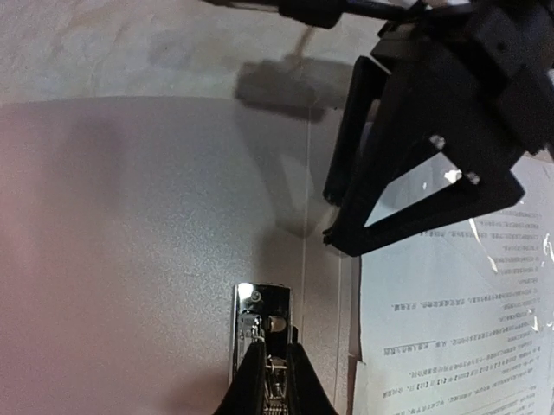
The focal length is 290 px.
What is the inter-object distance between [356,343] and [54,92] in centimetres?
25.0

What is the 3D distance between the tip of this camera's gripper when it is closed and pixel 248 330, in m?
0.056

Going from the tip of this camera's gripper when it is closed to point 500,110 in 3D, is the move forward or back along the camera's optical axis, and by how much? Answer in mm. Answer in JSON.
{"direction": "back", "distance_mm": 28}

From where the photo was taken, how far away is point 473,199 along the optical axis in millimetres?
89

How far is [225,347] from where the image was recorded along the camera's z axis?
144 mm

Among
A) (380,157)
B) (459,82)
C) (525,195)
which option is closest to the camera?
(459,82)

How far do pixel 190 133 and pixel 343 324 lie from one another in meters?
0.136

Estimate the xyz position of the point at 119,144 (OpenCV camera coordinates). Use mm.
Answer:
(-90, -34, 152)

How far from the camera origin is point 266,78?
166mm

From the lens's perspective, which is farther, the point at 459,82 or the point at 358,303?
the point at 358,303

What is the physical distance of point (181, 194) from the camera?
0.499 ft

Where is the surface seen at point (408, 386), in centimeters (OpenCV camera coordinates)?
(8.5, 11.7, 15.0)

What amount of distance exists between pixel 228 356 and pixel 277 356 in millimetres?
27

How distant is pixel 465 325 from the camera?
0.159 meters

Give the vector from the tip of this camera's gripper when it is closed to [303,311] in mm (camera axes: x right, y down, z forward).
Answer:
(15, 6, 58)

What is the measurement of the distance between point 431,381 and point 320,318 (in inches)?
3.78

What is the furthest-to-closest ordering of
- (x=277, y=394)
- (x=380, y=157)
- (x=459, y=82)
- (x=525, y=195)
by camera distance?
(x=525, y=195)
(x=277, y=394)
(x=380, y=157)
(x=459, y=82)

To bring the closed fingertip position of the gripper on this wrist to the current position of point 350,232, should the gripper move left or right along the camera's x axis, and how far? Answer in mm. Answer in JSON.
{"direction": "right", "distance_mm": 28}

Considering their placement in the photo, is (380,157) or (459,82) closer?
(459,82)

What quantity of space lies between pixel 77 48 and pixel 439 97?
0.221m

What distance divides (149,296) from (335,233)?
10.3 centimetres

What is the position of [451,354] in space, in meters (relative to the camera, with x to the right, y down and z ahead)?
(0.118, 0.102, 0.155)

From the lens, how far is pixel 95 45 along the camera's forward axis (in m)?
0.159

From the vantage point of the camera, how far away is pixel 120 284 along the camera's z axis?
0.466ft

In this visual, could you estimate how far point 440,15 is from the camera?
8.2cm

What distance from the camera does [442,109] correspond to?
0.230ft

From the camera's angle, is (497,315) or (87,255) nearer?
(87,255)
